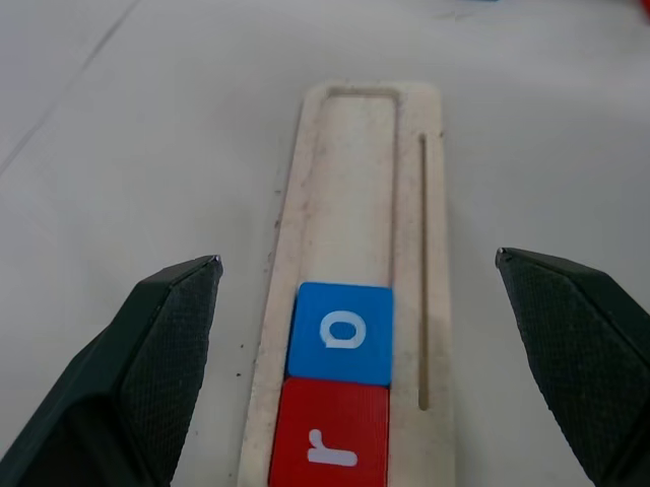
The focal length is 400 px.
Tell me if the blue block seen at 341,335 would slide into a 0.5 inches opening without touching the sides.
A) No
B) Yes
A)

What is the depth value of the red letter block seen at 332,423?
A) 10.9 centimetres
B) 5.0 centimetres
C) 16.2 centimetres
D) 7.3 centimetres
A)

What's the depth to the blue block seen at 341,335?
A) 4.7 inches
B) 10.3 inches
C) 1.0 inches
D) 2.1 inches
A)

